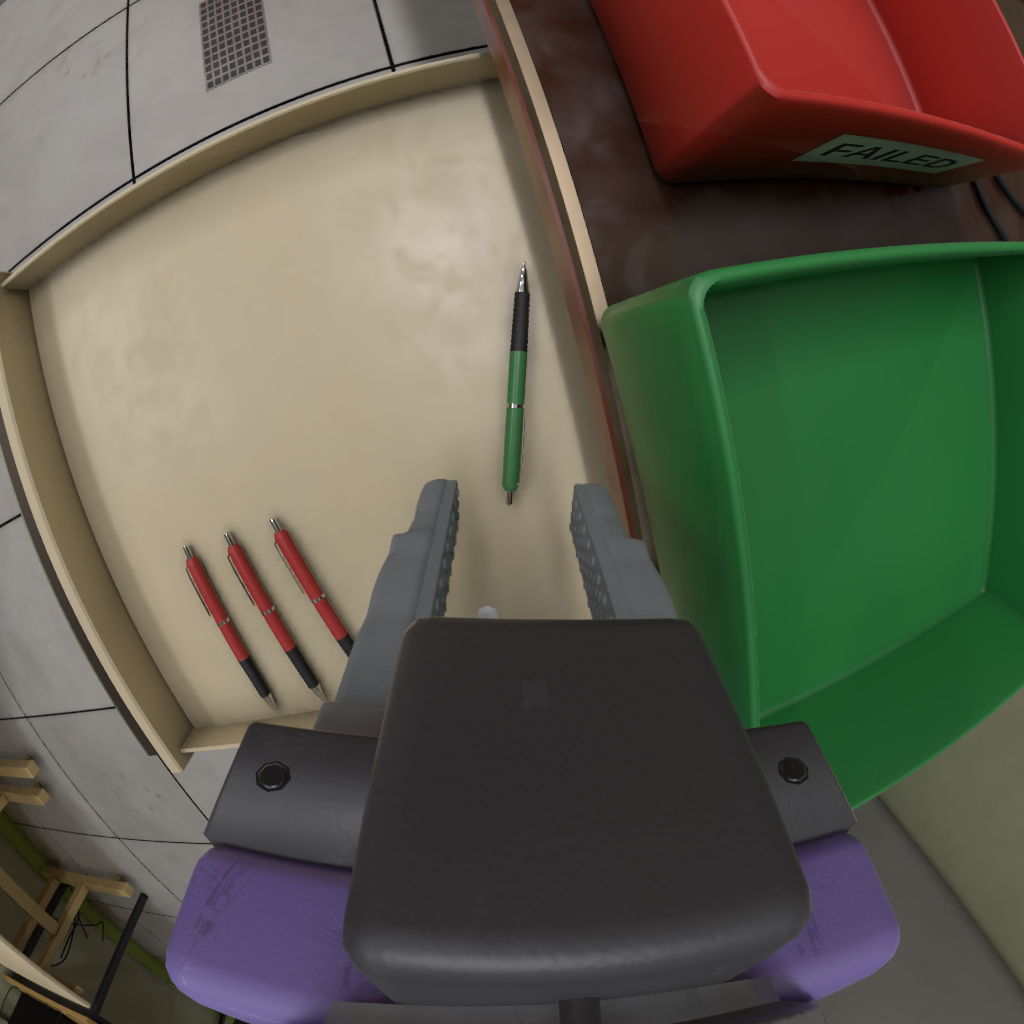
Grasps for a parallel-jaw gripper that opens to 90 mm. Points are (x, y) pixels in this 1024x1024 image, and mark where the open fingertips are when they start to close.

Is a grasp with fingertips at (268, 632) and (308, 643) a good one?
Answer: No

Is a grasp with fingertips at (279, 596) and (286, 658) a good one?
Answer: No

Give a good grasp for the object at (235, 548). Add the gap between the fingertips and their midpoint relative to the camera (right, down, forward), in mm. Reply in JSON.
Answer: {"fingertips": [[260, 624], [294, 612]], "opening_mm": 31, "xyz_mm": [-159, 72, 313]}

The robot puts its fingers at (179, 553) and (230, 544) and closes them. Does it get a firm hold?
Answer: No

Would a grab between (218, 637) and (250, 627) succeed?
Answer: Yes

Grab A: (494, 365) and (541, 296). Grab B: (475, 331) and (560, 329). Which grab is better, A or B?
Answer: B

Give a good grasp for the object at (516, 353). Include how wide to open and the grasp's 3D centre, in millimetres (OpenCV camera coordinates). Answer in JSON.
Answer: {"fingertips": [[488, 381], [542, 385]], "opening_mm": 31, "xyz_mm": [2, -73, 283]}

